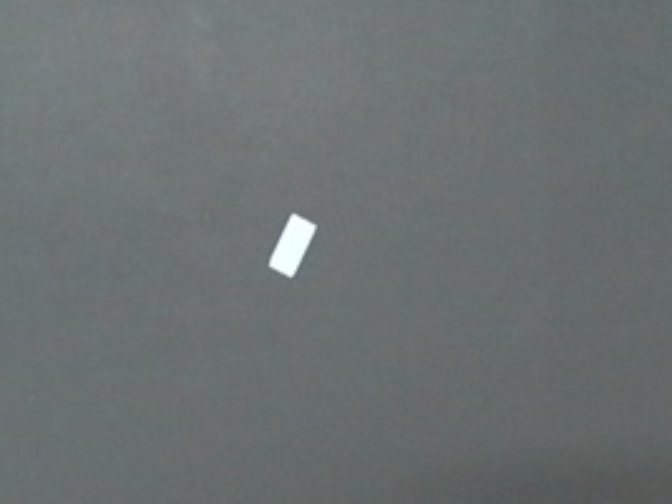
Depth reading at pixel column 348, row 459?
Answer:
63.4 cm
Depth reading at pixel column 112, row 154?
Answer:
63.3 cm
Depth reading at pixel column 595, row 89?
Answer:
61.4 cm
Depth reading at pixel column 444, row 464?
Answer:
63.1 cm
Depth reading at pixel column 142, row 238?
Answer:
63.5 cm
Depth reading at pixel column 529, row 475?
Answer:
62.8 cm
